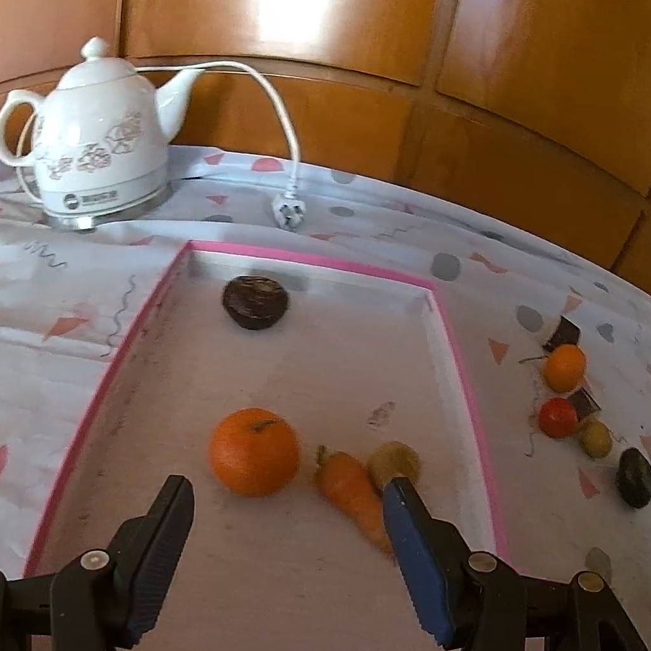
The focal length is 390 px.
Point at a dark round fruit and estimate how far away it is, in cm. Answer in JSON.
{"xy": [255, 301], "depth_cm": 23.9}
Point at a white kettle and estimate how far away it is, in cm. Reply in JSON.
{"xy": [98, 138], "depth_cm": 27.6}
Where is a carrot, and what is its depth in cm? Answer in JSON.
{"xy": [347, 489], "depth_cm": 16.6}
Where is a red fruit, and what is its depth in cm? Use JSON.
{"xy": [558, 416], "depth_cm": 22.5}
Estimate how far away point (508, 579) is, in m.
0.064
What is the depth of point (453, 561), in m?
0.074
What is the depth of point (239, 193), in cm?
40.5
